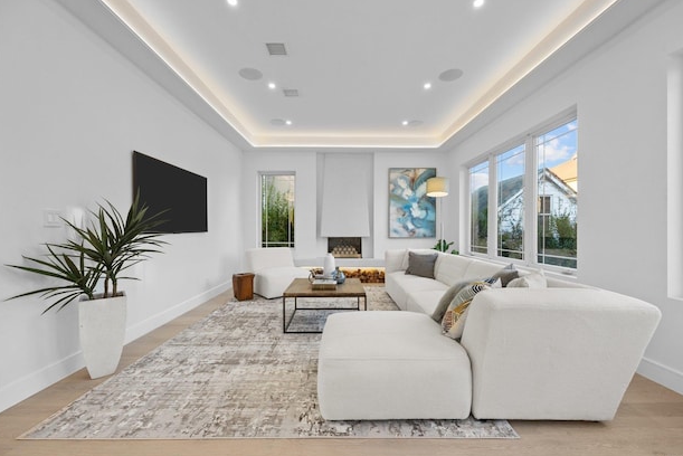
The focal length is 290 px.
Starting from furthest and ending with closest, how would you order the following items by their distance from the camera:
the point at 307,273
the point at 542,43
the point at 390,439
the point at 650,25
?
the point at 307,273
the point at 542,43
the point at 650,25
the point at 390,439

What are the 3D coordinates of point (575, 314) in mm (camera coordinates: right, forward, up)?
(1184, 1486, -440)

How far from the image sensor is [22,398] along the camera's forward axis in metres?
1.92

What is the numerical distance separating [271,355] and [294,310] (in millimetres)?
1155

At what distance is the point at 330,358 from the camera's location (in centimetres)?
161

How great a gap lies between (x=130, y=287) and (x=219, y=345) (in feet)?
3.61

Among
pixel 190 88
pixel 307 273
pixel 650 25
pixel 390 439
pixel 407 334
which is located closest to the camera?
pixel 390 439

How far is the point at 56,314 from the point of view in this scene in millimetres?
2169

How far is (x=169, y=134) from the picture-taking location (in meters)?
3.61

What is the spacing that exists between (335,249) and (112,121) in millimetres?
4457

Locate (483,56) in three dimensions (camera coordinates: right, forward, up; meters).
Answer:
(1.54, 3.18, 1.86)

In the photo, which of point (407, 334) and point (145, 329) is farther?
point (145, 329)

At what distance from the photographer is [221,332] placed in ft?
10.2

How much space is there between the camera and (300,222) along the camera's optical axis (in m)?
6.24

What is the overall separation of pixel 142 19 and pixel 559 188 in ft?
14.8

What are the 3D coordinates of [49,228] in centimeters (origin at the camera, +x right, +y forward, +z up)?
(-211, 214, -1)

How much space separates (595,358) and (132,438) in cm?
247

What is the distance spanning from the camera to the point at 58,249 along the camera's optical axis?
218cm

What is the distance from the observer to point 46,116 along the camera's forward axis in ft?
6.97

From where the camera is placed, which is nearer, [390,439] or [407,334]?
[390,439]

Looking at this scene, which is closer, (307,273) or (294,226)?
(307,273)

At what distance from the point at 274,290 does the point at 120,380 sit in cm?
245

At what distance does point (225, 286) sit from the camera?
524 cm
